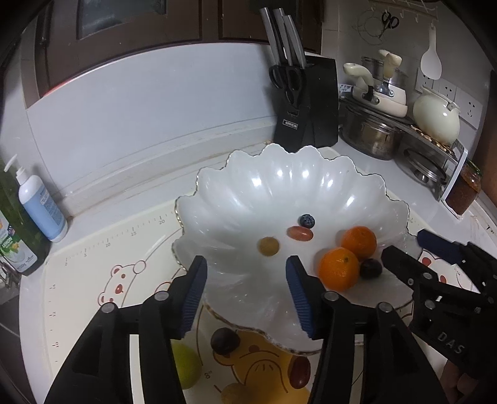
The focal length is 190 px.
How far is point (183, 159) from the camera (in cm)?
36.8
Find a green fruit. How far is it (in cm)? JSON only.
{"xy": [184, 366], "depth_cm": 10.8}
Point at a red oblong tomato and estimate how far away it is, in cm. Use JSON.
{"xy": [299, 233], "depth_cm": 22.9}
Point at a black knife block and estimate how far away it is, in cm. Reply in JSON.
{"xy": [306, 103], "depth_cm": 32.2}
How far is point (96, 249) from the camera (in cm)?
22.8
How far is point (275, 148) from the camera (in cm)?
28.8
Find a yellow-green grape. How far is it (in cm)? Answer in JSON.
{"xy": [267, 246], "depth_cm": 22.9}
